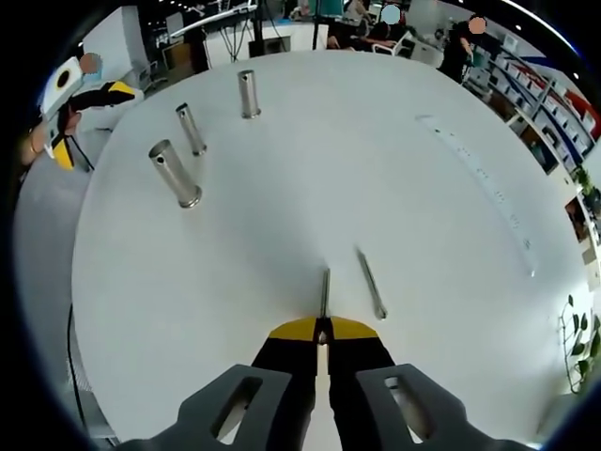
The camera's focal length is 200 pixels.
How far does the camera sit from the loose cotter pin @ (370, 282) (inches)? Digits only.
5.4
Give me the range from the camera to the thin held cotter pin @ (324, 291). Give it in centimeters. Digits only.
13.3
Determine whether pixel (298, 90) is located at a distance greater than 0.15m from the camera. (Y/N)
Y
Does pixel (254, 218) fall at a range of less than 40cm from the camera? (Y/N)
Y
